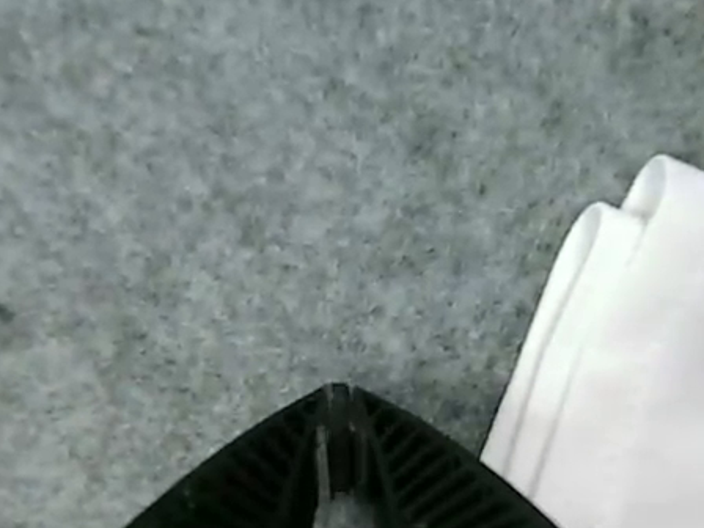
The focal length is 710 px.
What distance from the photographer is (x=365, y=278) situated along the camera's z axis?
12.1 cm

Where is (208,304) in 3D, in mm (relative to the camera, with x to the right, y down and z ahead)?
(-24, 7, 122)

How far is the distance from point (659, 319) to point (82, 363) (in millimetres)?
99

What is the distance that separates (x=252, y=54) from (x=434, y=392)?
6.4cm

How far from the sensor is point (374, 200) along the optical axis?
12.0 centimetres

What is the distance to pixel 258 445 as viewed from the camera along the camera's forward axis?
0.107 metres

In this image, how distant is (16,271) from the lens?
0.399ft

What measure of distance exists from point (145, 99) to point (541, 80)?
0.211 ft

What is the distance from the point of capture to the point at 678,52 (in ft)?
0.382

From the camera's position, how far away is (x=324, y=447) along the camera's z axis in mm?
111

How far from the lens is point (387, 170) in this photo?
11.9 centimetres

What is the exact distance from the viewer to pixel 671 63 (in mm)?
117

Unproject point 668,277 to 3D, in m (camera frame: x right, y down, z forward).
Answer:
(0.053, 0.002, 0.118)

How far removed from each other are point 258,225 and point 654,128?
6.8 centimetres

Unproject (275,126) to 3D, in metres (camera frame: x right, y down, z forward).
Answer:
(-0.012, -0.022, 0.118)

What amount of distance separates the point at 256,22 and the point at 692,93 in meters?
0.072

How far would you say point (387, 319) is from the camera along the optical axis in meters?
0.122

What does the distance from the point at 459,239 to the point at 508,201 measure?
10 millimetres
